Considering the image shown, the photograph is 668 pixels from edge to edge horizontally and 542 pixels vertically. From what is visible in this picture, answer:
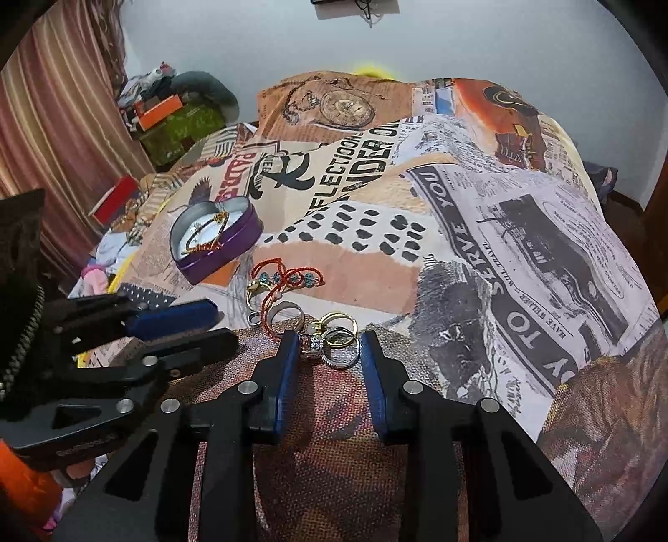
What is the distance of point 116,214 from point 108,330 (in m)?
1.21

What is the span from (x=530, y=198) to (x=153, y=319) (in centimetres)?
33.7

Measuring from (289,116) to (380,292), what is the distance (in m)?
0.53

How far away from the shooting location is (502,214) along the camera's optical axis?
0.19m

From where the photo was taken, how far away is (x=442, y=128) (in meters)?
0.31

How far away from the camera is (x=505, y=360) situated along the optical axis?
105 mm

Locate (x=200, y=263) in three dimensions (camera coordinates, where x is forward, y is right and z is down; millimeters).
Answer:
(221, -117, -12)

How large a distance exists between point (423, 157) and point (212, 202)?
235mm

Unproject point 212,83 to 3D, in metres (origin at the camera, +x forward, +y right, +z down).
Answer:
(1.143, -0.695, -1.184)

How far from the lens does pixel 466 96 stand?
475 millimetres

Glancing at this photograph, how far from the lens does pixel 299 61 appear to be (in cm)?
107.2

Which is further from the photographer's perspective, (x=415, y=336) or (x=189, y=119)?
(x=189, y=119)

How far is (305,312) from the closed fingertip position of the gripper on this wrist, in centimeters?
2.6

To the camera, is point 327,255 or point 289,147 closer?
point 327,255

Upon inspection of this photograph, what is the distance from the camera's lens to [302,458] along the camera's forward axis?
8.2 centimetres

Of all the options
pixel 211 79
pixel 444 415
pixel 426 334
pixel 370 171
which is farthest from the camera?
pixel 211 79

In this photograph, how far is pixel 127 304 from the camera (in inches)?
5.02

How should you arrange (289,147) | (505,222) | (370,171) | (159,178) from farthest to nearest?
1. (159,178)
2. (289,147)
3. (370,171)
4. (505,222)

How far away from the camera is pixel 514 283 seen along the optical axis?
14.6cm

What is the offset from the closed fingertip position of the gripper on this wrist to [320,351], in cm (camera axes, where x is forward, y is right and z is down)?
(-0.2, -0.4, 0.2)

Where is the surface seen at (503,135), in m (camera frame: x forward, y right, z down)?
(0.384, 0.373, -0.294)

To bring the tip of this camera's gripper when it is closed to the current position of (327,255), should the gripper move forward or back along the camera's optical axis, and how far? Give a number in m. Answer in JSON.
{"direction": "forward", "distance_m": 0.039}

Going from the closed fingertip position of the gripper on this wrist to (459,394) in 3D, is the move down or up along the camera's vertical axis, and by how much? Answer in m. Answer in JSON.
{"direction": "down", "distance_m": 0.019}

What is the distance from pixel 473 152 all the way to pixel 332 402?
1.130ft

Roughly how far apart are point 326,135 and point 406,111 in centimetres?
22.6

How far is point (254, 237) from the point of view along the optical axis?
0.25 m

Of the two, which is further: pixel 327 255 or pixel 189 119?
pixel 189 119
